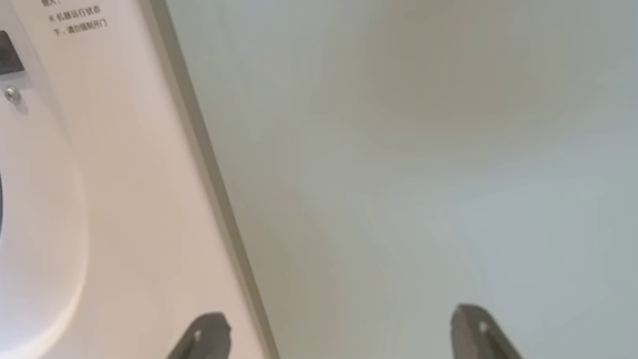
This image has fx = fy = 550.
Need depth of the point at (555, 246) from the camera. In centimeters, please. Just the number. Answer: 31.7
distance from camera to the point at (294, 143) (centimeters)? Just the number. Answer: 30.5
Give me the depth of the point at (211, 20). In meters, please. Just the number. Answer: 0.277
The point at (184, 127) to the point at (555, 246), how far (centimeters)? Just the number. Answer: 22.7
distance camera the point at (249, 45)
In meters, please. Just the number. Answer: 0.281
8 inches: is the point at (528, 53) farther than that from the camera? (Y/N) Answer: Y
